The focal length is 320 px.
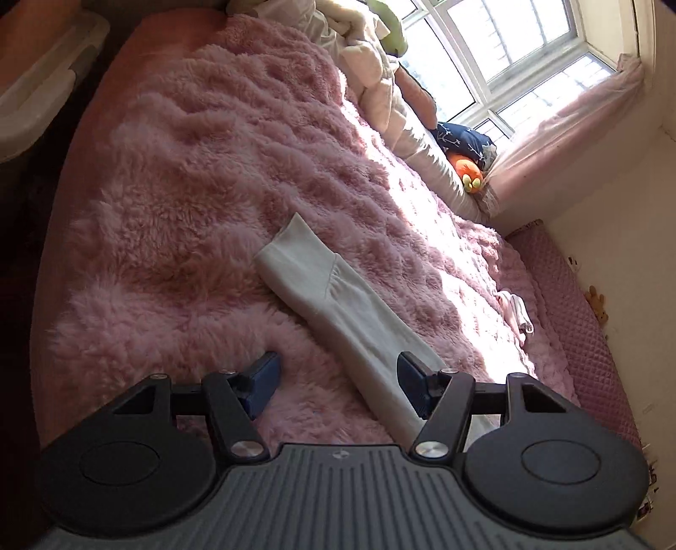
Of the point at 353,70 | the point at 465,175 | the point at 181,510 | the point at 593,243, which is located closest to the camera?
the point at 181,510

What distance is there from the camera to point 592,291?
169.6cm

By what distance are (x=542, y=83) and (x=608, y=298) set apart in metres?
1.604

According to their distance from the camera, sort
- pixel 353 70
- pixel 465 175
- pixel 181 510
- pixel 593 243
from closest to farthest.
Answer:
pixel 181 510 < pixel 353 70 < pixel 465 175 < pixel 593 243

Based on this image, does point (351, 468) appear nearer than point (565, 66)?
Yes

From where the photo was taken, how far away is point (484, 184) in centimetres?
142.1

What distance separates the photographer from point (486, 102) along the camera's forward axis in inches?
68.99

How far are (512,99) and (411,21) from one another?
0.974 meters

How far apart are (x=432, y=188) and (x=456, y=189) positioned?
0.653 feet

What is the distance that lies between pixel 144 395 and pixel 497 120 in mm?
2280

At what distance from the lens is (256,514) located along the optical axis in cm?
4.3

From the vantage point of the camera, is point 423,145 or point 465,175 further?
point 465,175

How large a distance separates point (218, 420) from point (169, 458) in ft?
0.067

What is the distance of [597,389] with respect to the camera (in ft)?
4.644

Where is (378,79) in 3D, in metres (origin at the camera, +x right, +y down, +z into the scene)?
(0.104, -0.542, 0.713)

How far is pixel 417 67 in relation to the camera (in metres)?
1.478

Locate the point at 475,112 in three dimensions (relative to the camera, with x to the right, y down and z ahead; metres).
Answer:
(0.939, -1.177, 1.808)

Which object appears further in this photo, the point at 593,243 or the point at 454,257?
the point at 593,243

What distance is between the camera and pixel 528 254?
189.4 centimetres

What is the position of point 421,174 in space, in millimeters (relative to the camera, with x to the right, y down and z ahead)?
(300, -397, 1087)

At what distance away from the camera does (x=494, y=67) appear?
60.79 inches

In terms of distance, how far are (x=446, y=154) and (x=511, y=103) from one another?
89.7 cm

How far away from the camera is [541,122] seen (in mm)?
1248
